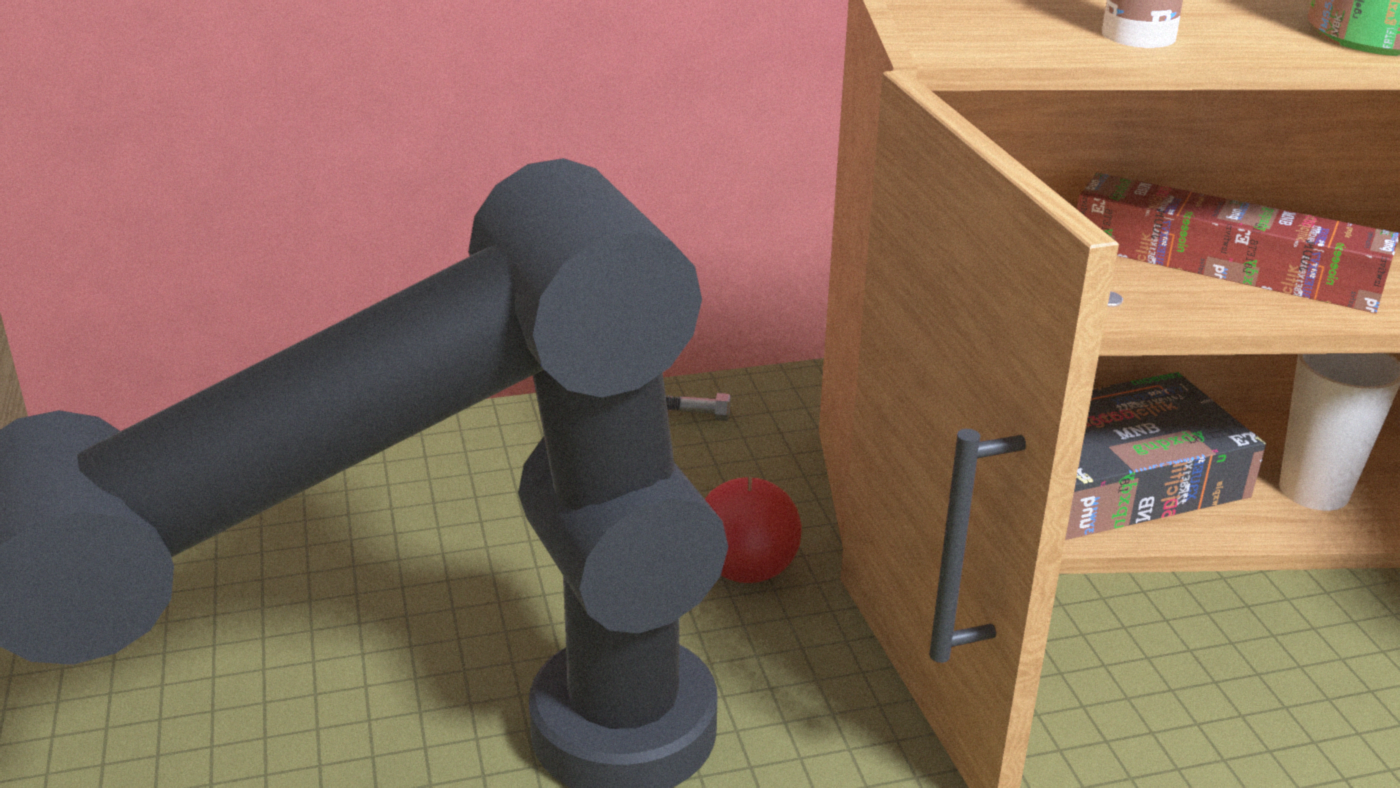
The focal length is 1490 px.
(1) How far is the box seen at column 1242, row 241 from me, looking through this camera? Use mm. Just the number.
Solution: 977
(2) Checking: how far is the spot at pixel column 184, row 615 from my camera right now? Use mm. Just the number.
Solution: 976
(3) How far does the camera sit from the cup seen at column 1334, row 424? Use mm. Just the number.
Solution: 1027
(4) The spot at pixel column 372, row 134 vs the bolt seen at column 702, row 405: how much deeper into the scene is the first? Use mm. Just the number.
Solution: 258
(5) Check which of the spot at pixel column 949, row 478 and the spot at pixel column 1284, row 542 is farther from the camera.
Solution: spot at pixel column 1284, row 542
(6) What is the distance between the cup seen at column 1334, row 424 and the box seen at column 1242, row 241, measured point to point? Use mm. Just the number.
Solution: 154
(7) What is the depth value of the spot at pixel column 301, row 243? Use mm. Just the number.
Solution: 1476
